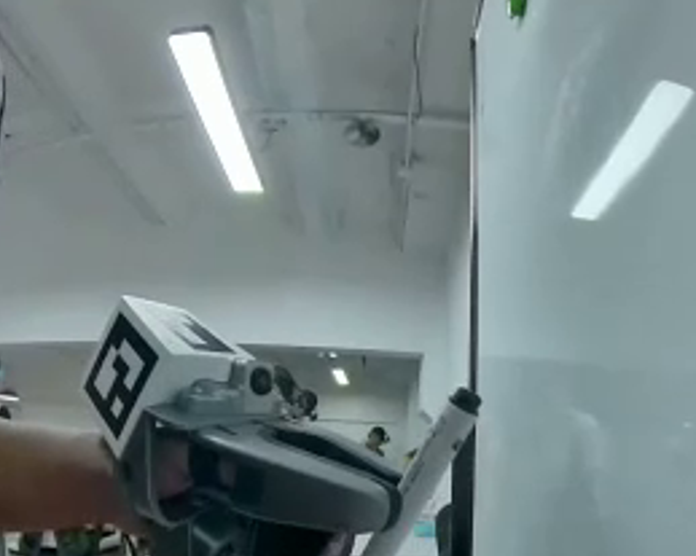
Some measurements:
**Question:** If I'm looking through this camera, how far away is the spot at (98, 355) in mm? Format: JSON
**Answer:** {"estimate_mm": 224}

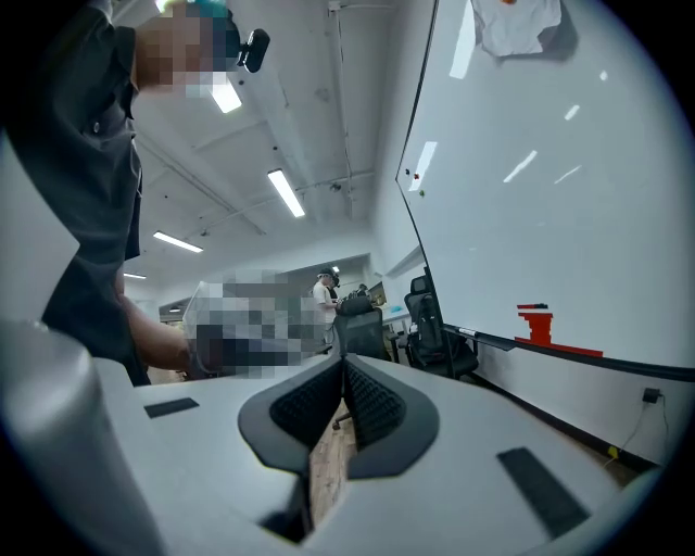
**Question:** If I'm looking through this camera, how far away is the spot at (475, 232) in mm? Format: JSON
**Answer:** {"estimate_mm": 436}

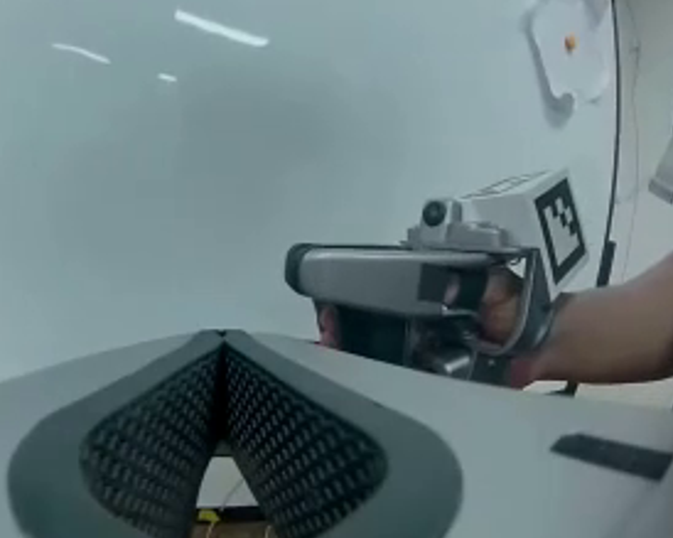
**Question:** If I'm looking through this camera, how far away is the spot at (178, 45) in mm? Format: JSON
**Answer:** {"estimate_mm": 264}

